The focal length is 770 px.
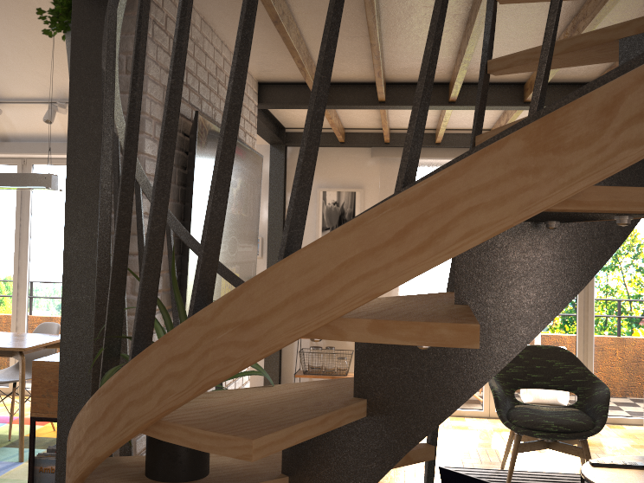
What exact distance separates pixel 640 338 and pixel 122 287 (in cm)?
589

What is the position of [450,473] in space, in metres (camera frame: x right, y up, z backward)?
(0.85, -1.52, -5.09)

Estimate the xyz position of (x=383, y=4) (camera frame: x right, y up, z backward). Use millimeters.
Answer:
(259, 1006, -3239)

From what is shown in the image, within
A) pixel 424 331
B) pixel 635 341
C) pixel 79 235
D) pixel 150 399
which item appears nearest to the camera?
pixel 424 331

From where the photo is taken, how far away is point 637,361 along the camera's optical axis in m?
6.69

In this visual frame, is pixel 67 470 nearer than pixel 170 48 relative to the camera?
Yes

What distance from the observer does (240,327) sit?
1366mm

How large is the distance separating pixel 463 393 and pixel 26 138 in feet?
20.5

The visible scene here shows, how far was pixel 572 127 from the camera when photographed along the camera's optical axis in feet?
3.99

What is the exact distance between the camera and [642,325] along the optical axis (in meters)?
6.69

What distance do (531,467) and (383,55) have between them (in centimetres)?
304

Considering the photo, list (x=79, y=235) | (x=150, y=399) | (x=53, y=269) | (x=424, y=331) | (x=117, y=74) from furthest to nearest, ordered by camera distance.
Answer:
(x=53, y=269), (x=79, y=235), (x=117, y=74), (x=150, y=399), (x=424, y=331)

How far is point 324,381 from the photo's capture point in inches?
78.9

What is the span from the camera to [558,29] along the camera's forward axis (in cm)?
355

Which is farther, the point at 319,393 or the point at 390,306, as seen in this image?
the point at 319,393

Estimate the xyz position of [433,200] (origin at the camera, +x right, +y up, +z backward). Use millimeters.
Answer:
(180, 67, -1243)

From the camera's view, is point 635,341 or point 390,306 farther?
point 635,341

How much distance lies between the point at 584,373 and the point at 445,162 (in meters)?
2.27

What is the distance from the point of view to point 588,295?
6.74 metres

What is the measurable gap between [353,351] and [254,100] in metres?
2.81

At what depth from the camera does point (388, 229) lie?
49.7 inches

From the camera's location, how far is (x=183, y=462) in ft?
6.09

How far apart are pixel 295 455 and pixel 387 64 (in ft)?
9.37
